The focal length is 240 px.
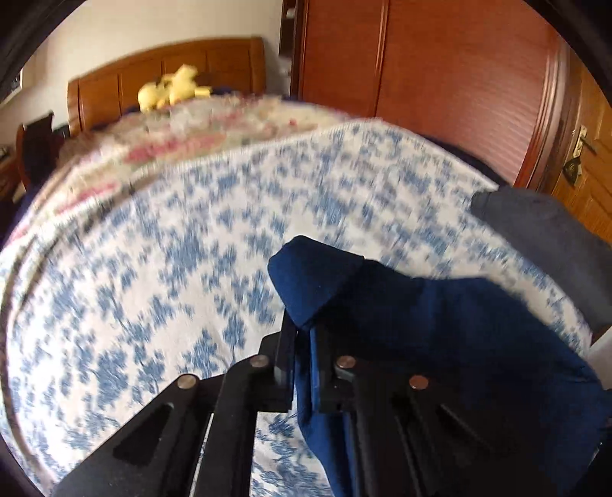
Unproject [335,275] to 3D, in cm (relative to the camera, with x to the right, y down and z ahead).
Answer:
(1.8, 1.2, 13.7)

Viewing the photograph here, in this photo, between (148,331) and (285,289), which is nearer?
(285,289)

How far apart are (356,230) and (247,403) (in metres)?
0.297

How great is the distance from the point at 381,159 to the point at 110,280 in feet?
1.925

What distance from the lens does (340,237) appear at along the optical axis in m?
0.316

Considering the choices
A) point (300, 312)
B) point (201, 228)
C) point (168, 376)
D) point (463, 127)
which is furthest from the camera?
point (463, 127)

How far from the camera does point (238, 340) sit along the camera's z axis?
20.6 centimetres

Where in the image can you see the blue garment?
(402, 317)

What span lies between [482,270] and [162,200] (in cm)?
55.5

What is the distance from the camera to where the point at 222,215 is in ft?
1.133

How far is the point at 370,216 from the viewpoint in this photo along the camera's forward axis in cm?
35.6

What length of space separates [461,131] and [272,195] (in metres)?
0.672

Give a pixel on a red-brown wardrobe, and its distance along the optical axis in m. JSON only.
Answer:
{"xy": [439, 77], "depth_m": 0.529}

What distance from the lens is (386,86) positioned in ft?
2.439

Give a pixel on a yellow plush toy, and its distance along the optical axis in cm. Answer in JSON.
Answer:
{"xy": [172, 89], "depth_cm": 97.0}

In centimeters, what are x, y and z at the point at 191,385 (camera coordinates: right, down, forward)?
(-3.8, 4.4, 6.4)

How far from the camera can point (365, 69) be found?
0.783 metres

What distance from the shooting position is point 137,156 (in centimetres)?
58.4

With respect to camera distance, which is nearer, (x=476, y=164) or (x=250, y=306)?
(x=250, y=306)

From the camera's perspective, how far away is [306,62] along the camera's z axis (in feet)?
3.563

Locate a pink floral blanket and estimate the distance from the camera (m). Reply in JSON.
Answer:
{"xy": [165, 145], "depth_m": 0.652}
